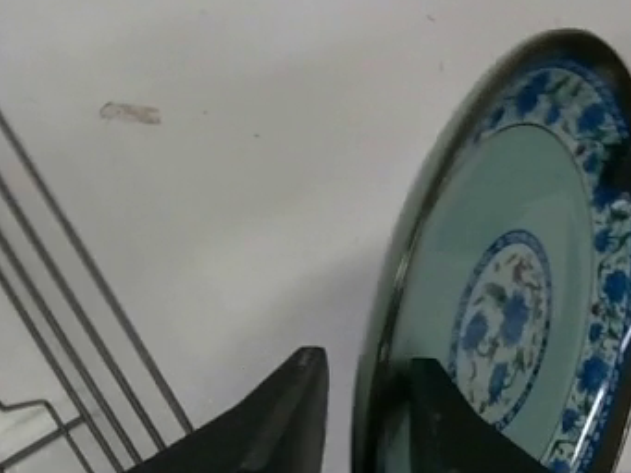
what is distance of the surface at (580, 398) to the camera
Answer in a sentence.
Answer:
From the viewpoint of this photo, the surface at (580, 398) is 21.6 cm away.
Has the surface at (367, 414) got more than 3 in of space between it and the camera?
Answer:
yep
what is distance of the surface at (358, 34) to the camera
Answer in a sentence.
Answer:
In this image, the depth of the surface at (358, 34) is roughly 47.0 cm.
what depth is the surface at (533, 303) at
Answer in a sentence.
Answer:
The surface at (533, 303) has a depth from the camera of 19.3 cm.
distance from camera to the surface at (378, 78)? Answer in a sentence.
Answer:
The distance from the camera to the surface at (378, 78) is 46.5 cm.
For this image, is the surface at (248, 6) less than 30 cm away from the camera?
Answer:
nope
